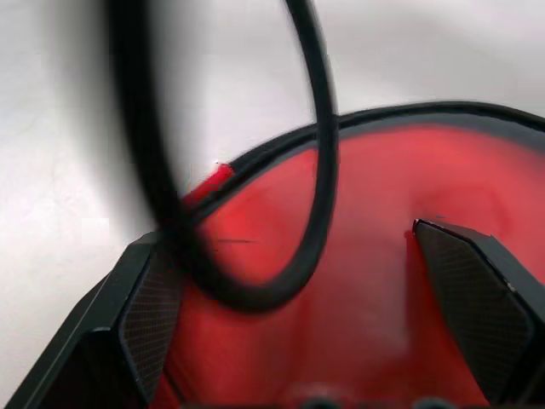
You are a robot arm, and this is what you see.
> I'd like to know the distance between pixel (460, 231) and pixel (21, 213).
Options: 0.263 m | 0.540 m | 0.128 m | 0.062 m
0.128 m
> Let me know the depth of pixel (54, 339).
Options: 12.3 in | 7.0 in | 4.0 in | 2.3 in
2.3 in
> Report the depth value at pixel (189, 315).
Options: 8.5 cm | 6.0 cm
8.5 cm
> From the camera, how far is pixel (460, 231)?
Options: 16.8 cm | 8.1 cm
8.1 cm
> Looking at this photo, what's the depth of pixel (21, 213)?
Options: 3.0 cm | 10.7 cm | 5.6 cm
10.7 cm
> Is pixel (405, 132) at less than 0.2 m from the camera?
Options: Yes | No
Yes
